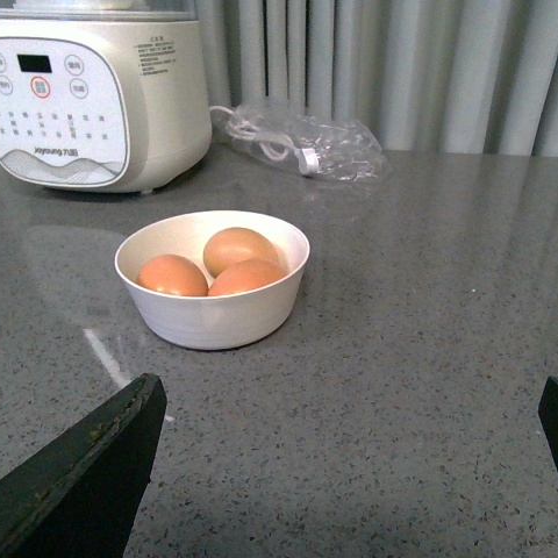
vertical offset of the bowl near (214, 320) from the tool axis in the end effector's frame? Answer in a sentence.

In the gripper's own frame, the vertical correction needed to align with the bowl near (214, 320) is 0.072m down.

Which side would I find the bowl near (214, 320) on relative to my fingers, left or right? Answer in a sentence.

Measured against the claw, the bowl near (214, 320) lies left.

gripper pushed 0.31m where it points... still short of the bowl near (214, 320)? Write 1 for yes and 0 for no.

0

